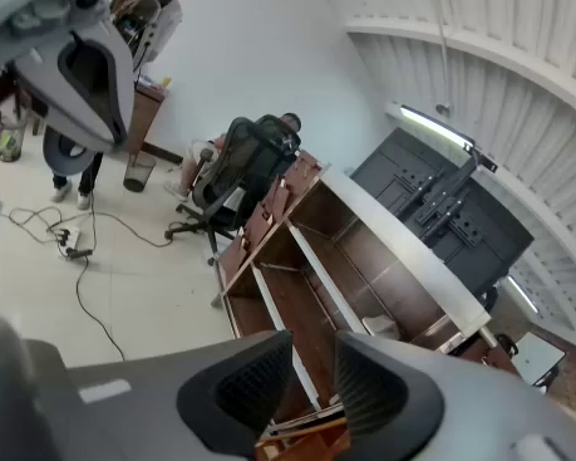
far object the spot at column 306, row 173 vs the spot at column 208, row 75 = spot at column 208, row 75
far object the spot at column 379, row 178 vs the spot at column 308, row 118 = spot at column 308, row 118
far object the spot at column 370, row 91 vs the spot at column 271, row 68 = spot at column 370, row 91
